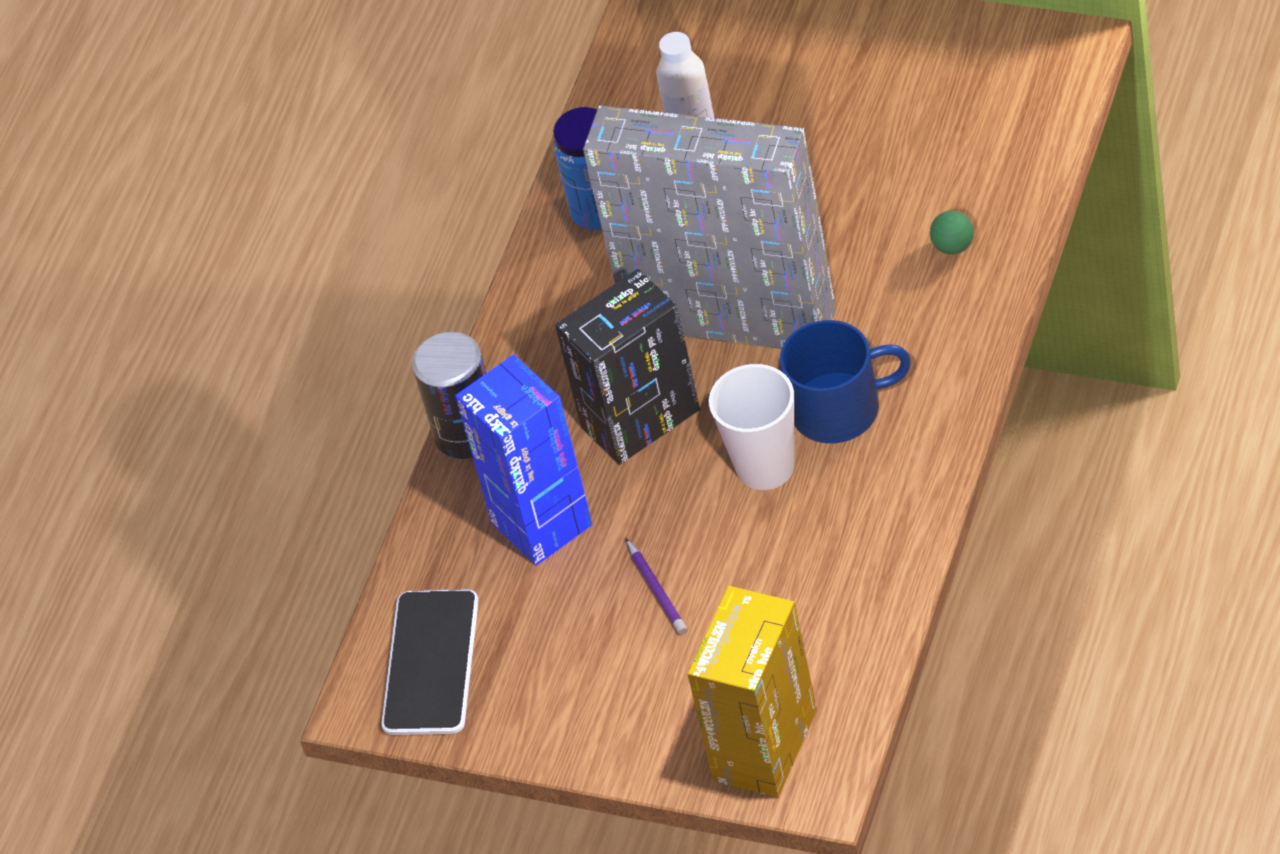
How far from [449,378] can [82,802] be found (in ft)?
2.957

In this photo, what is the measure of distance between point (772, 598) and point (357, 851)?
0.983 meters

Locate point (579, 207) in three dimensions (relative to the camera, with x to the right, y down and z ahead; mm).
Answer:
(-60, -216, 4763)

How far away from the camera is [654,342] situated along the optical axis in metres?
4.521

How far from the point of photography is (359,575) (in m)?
5.335

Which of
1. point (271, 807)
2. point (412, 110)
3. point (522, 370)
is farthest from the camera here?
point (412, 110)

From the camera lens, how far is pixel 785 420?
4.486 meters

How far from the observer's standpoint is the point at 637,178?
14.799ft

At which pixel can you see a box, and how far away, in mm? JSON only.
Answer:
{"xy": [628, 366], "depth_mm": 4519}

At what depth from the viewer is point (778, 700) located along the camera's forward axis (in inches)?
168.69

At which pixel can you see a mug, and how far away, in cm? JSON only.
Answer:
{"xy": [835, 379], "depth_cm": 462.7}

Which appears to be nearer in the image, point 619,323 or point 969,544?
point 619,323

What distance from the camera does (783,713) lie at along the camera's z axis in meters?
4.307

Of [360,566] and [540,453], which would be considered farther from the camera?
[360,566]

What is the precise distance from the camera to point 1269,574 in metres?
5.158

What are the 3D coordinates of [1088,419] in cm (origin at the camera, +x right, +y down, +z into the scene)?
(49.4, -0.8, 532.0)

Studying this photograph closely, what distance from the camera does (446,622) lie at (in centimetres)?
451.2

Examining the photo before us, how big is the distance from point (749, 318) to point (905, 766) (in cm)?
65.8

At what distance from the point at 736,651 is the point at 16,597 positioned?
4.543 ft
